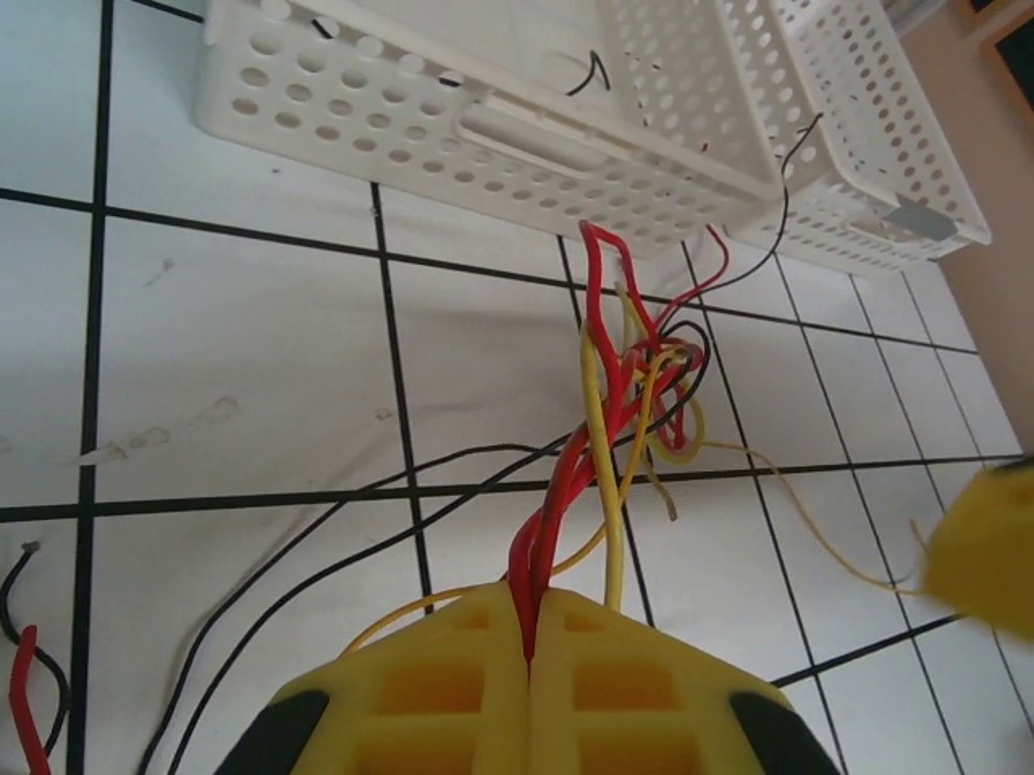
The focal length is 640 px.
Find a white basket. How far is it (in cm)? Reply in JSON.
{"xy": [437, 100], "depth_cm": 22.6}
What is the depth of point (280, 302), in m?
0.23
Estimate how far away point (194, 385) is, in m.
0.20
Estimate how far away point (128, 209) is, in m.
0.21
